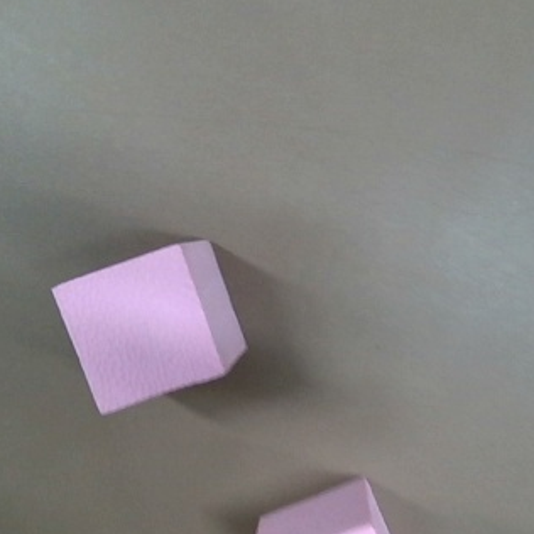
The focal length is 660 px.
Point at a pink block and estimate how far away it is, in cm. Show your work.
Location: (151, 320)
Opposite edges: (129, 261), (173, 389)
Span in the image = √((173 - 129)² + (389 - 261)²) = 135 px
True span ≈ 5.6 cm
Depth = focal length × true span / span in the image = 660 × 5.6 / 135 = 27.4 cm
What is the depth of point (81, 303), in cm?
27.1
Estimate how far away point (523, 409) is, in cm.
33.6
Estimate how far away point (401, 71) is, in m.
0.31
